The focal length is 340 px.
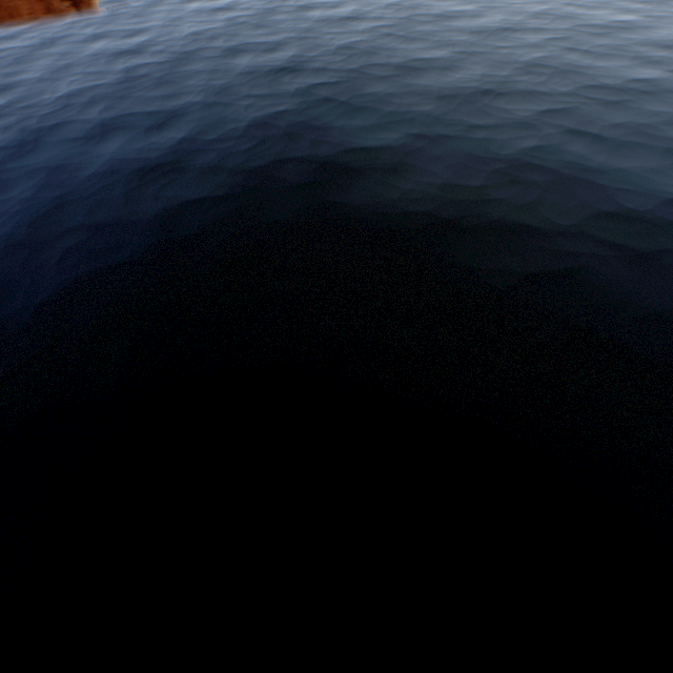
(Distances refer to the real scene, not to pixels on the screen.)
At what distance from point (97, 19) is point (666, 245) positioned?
71.7 meters

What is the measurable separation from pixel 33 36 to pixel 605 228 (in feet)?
223

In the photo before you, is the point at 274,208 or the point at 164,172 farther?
the point at 164,172

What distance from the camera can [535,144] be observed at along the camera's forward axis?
79.7 ft

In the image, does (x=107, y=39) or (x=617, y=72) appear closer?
(x=617, y=72)

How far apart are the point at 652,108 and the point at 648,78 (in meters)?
7.06

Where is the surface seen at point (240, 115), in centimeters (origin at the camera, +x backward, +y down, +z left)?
(-2833, -1863, 810)

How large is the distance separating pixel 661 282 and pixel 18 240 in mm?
34302

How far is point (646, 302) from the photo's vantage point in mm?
15633

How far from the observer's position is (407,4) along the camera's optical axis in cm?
4856

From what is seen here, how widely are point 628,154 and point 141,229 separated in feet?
106

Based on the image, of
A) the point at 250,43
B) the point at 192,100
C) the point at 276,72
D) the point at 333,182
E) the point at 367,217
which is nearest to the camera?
the point at 367,217

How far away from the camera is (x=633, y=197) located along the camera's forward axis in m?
20.3

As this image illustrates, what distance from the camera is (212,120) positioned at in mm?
27891

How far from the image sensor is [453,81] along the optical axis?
31.5 metres

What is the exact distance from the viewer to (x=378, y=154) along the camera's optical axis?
24047 mm

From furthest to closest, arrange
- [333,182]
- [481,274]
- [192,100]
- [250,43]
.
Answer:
[250,43]
[192,100]
[333,182]
[481,274]

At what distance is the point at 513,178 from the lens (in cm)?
2184

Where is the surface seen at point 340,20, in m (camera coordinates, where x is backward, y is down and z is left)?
(-44.56, -41.85, -0.49)

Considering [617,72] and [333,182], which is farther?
[617,72]

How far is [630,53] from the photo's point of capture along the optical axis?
34969 millimetres

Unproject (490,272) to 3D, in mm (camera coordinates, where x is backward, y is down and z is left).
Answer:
(-16938, -3202, -7754)

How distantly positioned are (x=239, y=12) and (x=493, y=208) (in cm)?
5369
